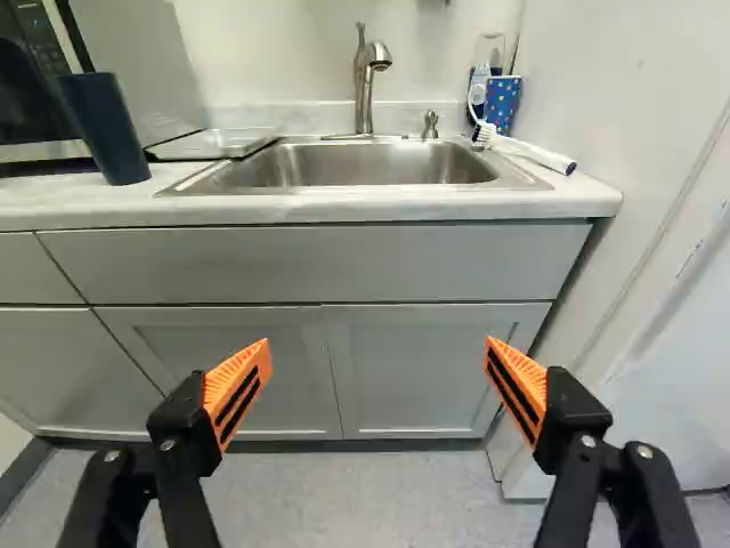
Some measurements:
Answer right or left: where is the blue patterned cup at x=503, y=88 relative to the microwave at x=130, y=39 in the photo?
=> right
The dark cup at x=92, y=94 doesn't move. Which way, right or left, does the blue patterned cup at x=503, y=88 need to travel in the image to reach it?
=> left
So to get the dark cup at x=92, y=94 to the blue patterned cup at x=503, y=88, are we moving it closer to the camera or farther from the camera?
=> farther
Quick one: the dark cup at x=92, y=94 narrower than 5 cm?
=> nope
